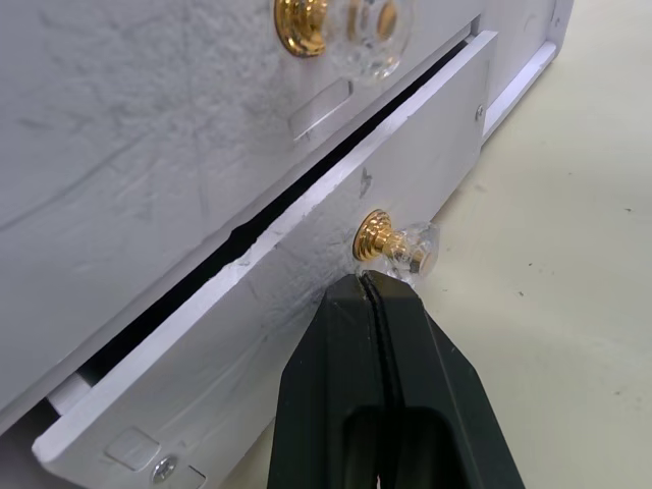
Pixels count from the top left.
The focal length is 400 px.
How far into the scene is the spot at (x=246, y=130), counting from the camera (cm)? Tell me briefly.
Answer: About 6.2 centimetres.
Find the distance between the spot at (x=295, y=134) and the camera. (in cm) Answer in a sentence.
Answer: It's 7.4 centimetres away.
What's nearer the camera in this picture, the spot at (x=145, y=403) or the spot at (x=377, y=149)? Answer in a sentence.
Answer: The spot at (x=145, y=403) sits closer.
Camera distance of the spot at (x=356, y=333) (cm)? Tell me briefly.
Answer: Close to 7.3 centimetres.
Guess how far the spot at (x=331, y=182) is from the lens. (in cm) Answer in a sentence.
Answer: The depth is 8.1 centimetres.
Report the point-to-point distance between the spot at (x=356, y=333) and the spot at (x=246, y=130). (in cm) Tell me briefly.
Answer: About 4.0 centimetres, straight-line.
